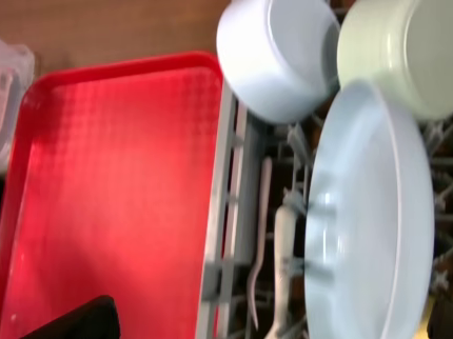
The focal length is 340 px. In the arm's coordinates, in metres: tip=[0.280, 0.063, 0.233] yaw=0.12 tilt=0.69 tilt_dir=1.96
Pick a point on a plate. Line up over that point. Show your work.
Plate: at (372, 220)
Spot straight below the gripper: (324, 285)
Offset right in the image ≈ 0.038 m
Offset up in the image ≈ 0.046 m
Image right, in the arm's axes = (cos(yaw), sin(yaw)) = (cos(0.12), sin(0.12)) = (0.993, 0.120)
Image up, in the arm's axes = (-sin(yaw), cos(yaw)) = (-0.120, 0.993)
Move = offset right * image right + offset up * image up = 0.038 * (0.993, 0.120) + 0.046 * (-0.120, 0.993) = (0.032, 0.050) m
Goal = tip + move = (0.280, 0.063) + (0.032, 0.050) = (0.312, 0.113) m
Length of the move = sqrt(0.032^2 + 0.050^2) = 0.059 m
Already lined up (within 0.02 m)? 0.059 >= 0.02, so no
